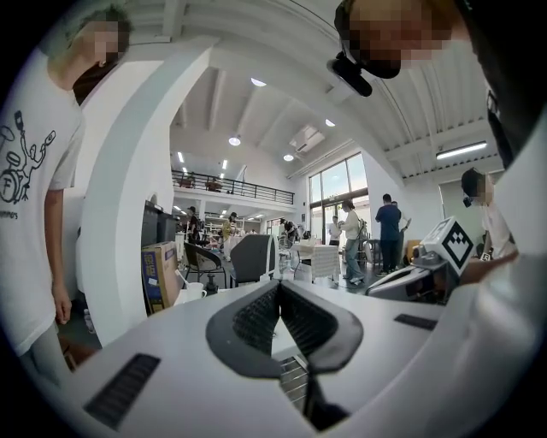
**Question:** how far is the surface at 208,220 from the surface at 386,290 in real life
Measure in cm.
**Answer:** 625.6 cm

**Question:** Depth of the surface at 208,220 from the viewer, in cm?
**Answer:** 553.9 cm

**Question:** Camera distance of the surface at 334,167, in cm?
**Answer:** 517.7 cm

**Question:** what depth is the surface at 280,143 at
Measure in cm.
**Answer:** 551.7 cm

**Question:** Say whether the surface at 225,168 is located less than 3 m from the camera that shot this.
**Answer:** no

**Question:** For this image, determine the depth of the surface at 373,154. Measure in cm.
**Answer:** 182.1 cm

